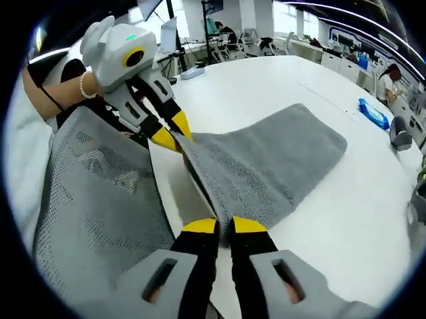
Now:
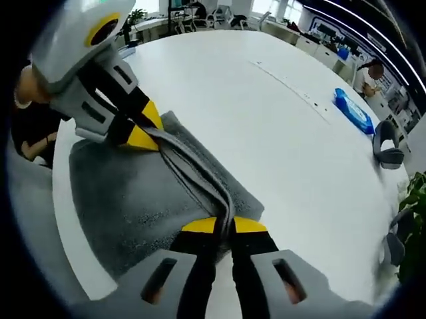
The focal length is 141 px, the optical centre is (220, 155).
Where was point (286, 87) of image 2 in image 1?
[327, 101]
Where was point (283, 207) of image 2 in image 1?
[341, 160]
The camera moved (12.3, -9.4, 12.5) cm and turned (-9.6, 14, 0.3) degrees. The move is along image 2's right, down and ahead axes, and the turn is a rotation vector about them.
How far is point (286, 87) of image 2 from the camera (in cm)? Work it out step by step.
In image 1: (327, 101)
Lens distortion: too large to triangulate
Estimated depth ≈ 27.9 cm
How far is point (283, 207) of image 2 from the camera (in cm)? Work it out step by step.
In image 1: (341, 160)
Lens distortion: too large to triangulate
Estimated depth ≈ 14.7 cm
